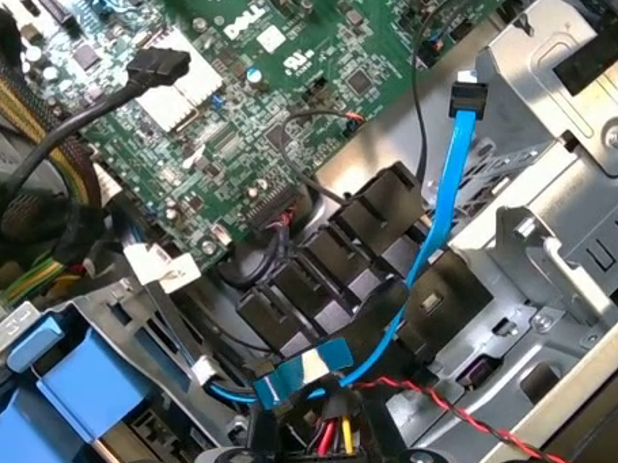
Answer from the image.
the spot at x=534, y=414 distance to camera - 17.0 centimetres.
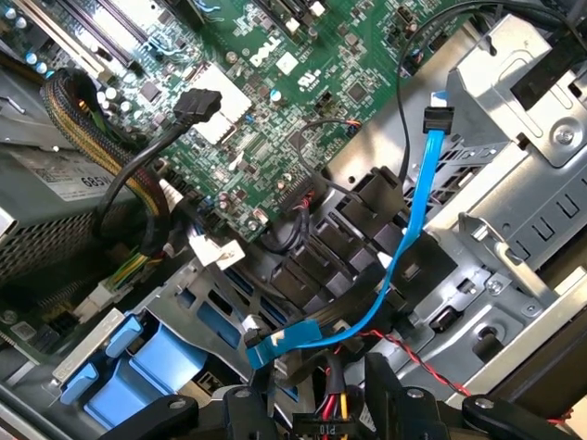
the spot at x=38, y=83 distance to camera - 27.3 centimetres.
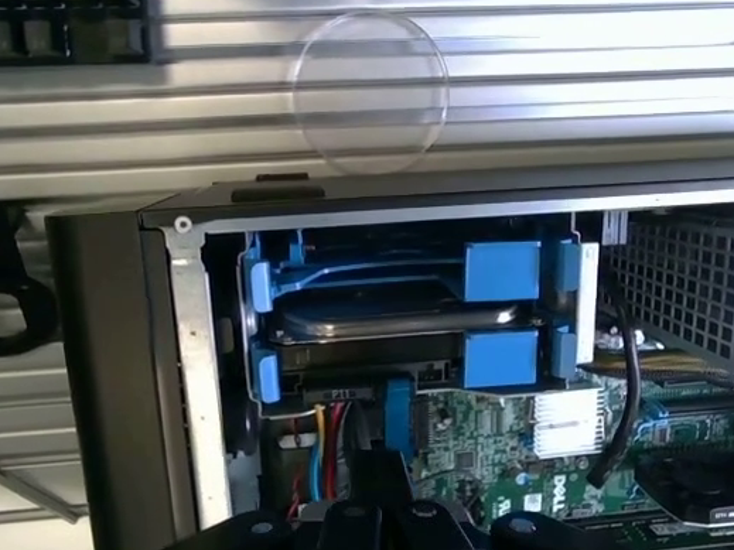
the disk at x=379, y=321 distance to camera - 20.0 centimetres.
